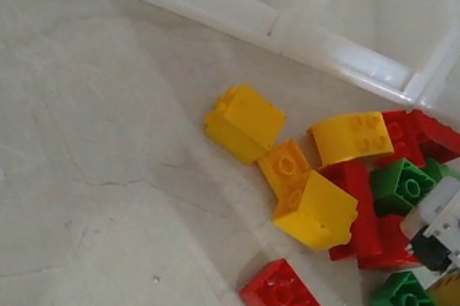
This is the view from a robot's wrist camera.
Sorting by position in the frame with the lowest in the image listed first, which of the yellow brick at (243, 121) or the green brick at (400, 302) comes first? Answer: the green brick
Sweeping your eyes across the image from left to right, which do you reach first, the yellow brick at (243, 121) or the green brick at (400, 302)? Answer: the yellow brick
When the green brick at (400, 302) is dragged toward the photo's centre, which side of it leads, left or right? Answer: left
